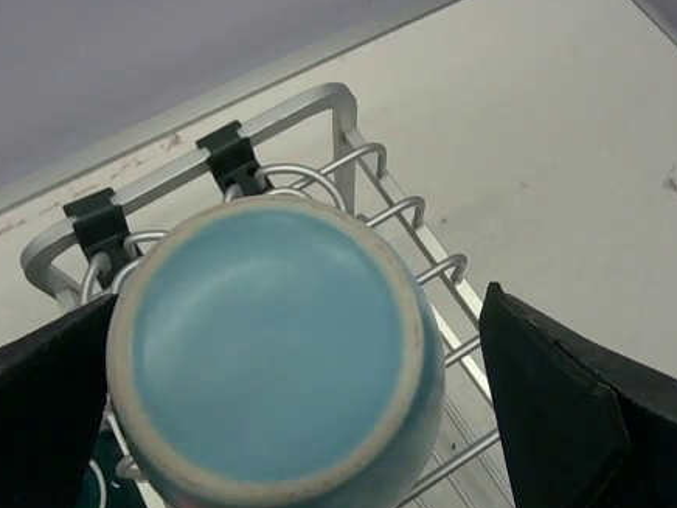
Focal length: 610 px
Given the spot at (272, 403) and the spot at (160, 101), return the one farther from the camera. spot at (160, 101)
As seen in the photo, which lies farther from the camera: the spot at (222, 316) or the spot at (486, 174)? spot at (486, 174)
Hey, which is nearer the camera, the spot at (312, 372) or the spot at (556, 159)? spot at (312, 372)
From the camera, how far is the spot at (511, 22)? Measure in mm. Digits only. 571
Can you measure the spot at (486, 174) to the spot at (312, 372)? Measure in mm. Digits only. 429
